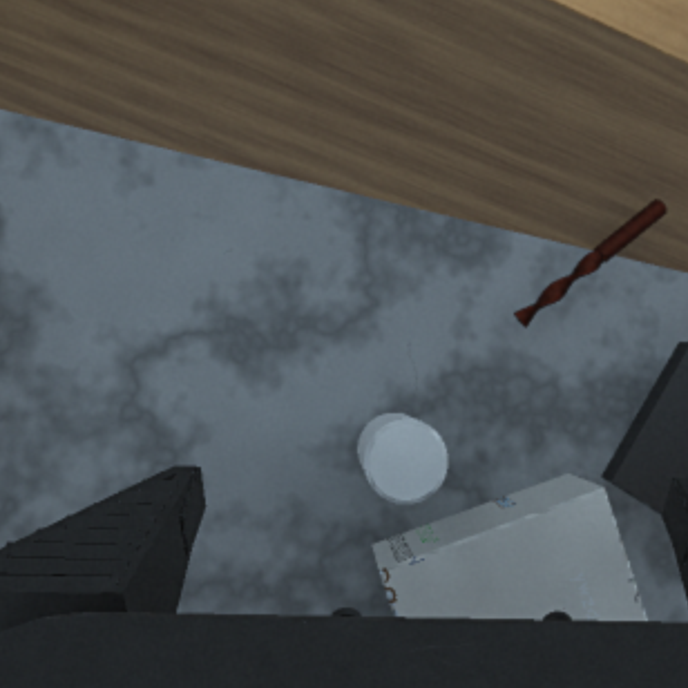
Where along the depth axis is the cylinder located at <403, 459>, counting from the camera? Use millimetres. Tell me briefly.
In this image, the depth of the cylinder located at <403, 459> is roughly 199 millimetres.

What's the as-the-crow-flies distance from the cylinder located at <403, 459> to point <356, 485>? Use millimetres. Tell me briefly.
The 3D distance between the cylinder located at <403, 459> and point <356, 485> comes to 43 millimetres.

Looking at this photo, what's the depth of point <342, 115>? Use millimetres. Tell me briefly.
Point <342, 115> lies at roughly 245 millimetres from the camera.

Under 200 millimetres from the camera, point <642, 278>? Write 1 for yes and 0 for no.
0

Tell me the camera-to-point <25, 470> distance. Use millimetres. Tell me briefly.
The distance between the lens and point <25, 470> is 236 millimetres.

